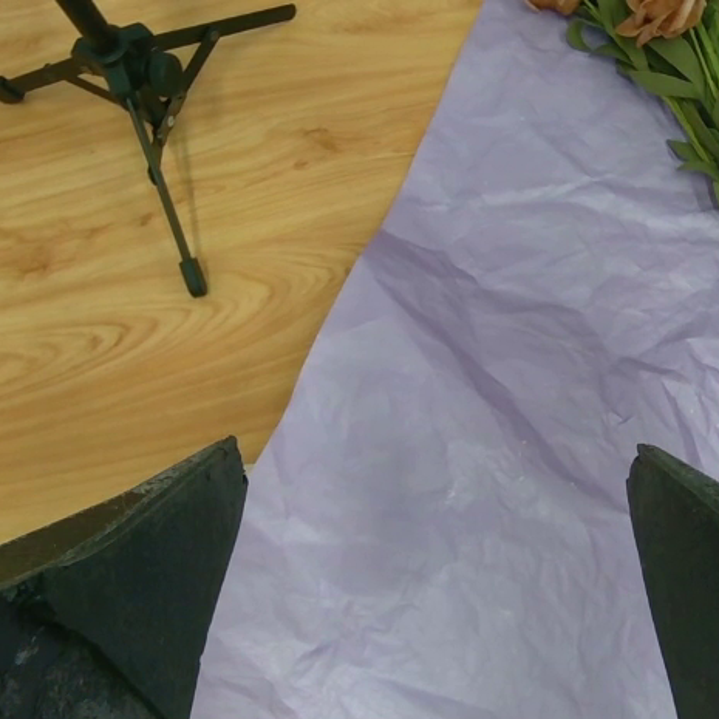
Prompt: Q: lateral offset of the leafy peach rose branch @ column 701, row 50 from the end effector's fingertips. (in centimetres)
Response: 14.2 cm right

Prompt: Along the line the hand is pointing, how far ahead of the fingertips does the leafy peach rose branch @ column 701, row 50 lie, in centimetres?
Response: around 28.7 cm

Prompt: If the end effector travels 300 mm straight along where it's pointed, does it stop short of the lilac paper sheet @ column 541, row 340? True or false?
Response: false

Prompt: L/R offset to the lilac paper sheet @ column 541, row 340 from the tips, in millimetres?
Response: 54 mm right

